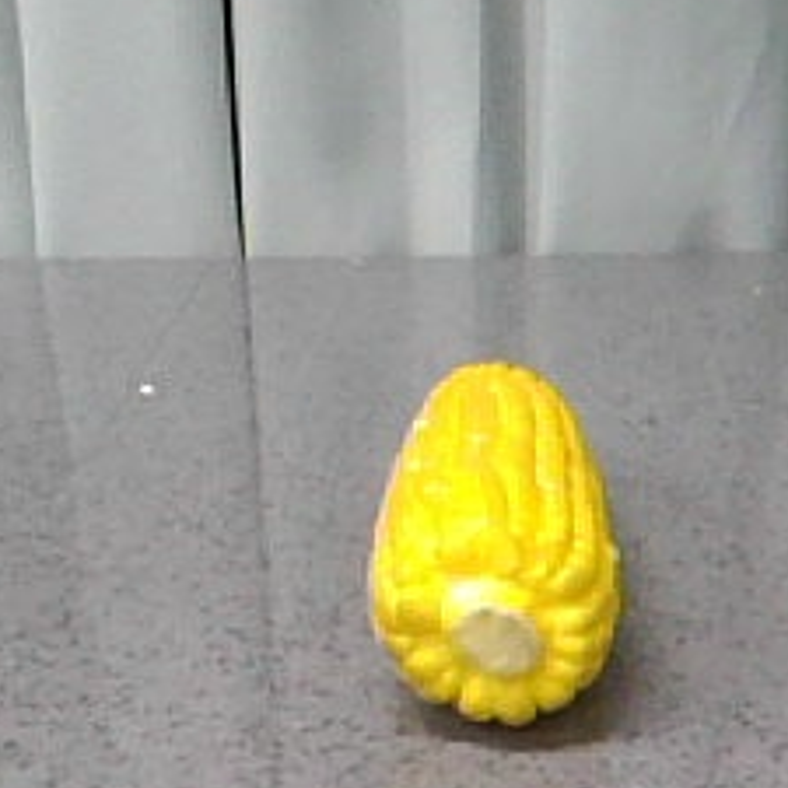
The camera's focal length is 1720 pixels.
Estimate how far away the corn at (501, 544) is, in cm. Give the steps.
True size ≈ 5.0 cm
Edges: (372, 544), (618, 544)
Size in the image = 618 - 372 = 246 px
Distance from the camera = focal length * true size / size in the image = 1720 * 5.0 / 246 = 35.0 cm
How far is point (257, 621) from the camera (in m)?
0.406
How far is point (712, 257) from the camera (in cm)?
74.3
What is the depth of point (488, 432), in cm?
38.0
